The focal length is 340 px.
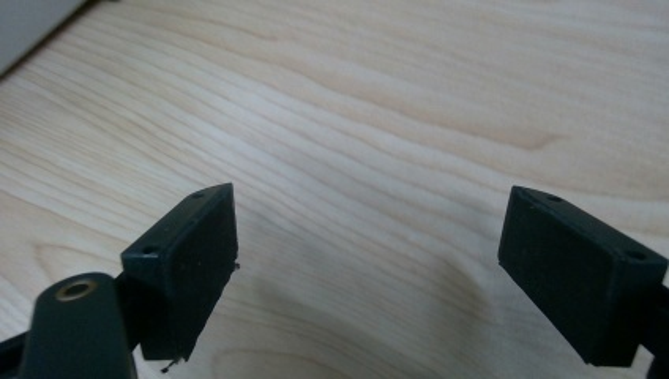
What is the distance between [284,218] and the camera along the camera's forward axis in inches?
4.84

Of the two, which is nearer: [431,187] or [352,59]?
[431,187]

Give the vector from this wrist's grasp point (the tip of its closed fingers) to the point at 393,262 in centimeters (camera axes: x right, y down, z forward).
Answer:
(1.1, 1.8, 0.2)

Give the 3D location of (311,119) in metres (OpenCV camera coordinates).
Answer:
(-0.009, -0.029, 0.145)

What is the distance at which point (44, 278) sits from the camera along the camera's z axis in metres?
0.11

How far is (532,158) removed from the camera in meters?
0.13

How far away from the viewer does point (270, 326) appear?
0.347 feet

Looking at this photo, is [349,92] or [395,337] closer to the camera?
[395,337]

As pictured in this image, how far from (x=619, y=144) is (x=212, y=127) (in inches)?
6.51

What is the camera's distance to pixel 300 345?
103 millimetres

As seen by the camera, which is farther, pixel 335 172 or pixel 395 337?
pixel 335 172

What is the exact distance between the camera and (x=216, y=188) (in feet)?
0.29

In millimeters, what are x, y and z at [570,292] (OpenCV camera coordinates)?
(49, 21, 70)

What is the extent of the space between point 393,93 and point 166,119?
3.88 inches

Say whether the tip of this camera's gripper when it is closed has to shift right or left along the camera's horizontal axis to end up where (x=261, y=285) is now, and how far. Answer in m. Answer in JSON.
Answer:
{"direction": "left", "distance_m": 0.033}

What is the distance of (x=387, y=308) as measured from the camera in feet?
0.35

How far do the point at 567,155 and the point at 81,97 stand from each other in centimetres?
20.8

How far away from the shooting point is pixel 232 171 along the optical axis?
133 mm

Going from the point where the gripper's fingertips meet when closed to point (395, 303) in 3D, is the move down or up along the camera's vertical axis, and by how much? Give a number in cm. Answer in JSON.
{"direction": "down", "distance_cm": 3.0}

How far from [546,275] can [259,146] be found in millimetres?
106

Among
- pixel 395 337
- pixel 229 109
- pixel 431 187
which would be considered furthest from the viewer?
pixel 229 109

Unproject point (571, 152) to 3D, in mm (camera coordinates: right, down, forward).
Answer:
(94, -14, 134)

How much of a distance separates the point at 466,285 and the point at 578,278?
0.146 feet

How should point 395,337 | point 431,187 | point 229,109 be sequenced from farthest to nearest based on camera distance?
1. point 229,109
2. point 431,187
3. point 395,337

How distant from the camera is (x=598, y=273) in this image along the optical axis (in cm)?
6.4

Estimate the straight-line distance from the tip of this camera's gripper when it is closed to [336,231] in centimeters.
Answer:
1.4

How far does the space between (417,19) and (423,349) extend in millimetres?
154
